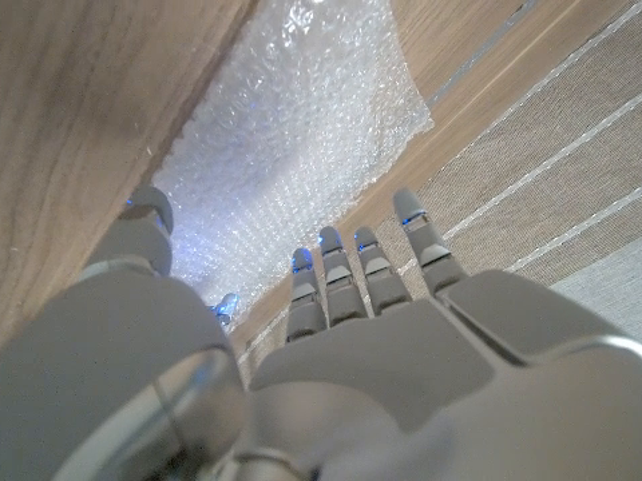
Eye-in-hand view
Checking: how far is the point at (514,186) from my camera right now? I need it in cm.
approx. 53.5 centimetres
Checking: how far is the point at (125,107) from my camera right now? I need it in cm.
approx. 14.0 centimetres
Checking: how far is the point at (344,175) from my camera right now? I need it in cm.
approx. 33.5 centimetres
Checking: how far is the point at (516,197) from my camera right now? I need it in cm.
approx. 53.4 centimetres
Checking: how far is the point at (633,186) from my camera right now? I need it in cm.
approx. 46.7 centimetres
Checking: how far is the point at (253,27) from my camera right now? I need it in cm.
approx. 14.6 centimetres
